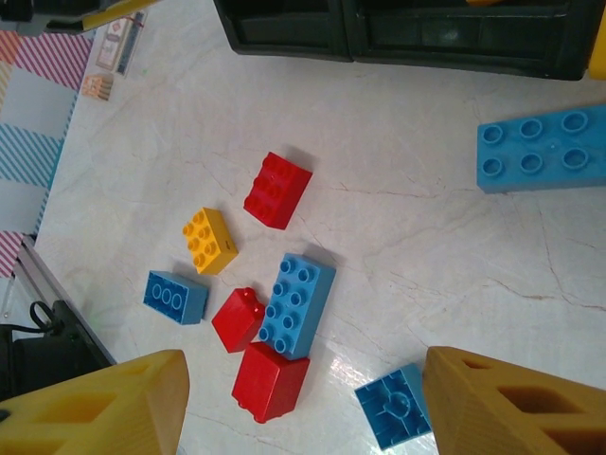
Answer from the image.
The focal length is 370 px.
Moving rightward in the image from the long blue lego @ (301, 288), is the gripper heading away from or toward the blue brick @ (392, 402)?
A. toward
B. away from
A.

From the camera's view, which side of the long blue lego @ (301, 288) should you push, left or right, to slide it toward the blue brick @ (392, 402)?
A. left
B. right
A.

